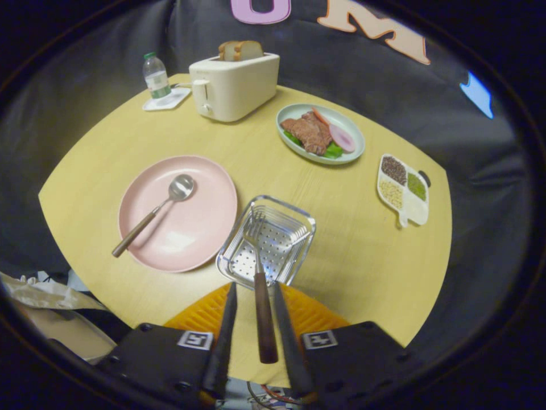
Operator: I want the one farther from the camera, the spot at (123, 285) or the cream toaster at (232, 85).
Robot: cream toaster at (232, 85)
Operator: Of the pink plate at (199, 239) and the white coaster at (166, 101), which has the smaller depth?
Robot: pink plate
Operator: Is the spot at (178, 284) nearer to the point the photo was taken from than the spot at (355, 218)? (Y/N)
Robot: Y
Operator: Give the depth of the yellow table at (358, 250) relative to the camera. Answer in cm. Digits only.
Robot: 28.3
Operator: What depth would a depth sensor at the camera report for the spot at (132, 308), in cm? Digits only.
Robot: 20.0
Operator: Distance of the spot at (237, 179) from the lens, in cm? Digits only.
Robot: 31.9
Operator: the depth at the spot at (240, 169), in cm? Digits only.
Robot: 32.7
